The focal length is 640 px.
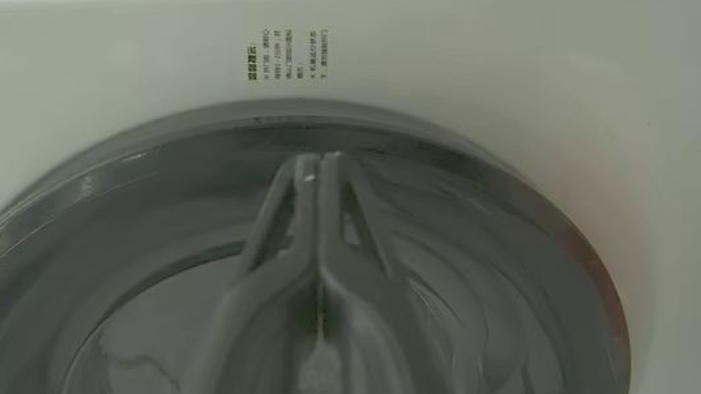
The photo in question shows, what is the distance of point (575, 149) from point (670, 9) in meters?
0.102

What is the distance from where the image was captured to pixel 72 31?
34.0 centimetres

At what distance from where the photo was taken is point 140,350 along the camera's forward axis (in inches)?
16.73

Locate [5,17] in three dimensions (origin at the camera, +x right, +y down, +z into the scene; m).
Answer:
(-0.181, -0.094, 0.328)

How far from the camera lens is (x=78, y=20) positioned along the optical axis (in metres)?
0.338

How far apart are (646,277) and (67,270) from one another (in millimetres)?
393

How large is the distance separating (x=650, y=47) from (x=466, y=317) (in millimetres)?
213

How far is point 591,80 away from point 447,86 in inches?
3.69

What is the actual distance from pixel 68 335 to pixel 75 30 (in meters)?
0.191

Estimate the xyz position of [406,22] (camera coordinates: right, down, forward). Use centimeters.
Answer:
(3.3, -10.1, 36.6)

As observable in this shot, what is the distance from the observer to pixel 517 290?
16.82 inches

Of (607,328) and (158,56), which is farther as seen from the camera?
(607,328)

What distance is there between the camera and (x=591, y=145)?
415mm

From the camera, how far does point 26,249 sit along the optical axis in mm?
364

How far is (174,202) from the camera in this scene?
0.371 meters

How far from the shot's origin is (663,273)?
47.0 cm

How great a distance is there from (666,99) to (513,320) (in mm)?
176

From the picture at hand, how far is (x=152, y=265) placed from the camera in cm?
39.4

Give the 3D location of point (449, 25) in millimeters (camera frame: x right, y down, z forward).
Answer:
(58, -101, 370)

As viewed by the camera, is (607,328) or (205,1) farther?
(607,328)
